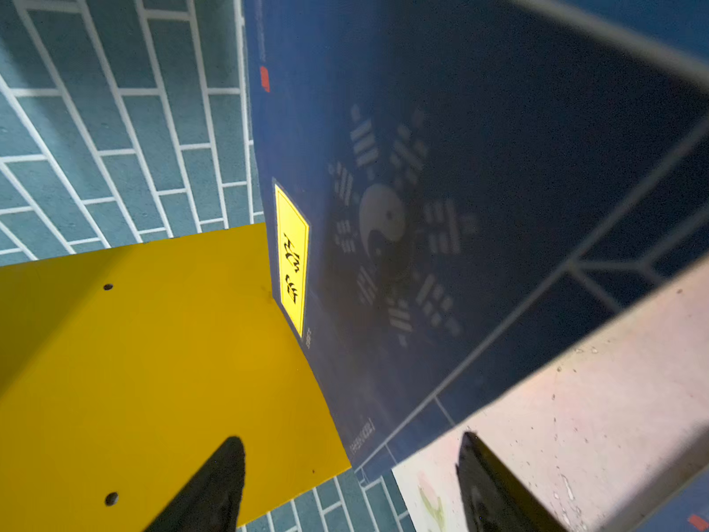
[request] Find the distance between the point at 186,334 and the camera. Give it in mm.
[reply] 201 mm.
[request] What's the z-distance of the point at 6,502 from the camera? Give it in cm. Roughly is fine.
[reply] 13 cm.
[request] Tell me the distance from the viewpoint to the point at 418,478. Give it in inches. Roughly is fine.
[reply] 17 in.
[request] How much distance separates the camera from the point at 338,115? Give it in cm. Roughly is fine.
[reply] 8 cm.
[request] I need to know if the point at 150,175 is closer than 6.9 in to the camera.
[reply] No.
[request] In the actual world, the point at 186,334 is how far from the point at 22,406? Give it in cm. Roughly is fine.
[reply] 9 cm.
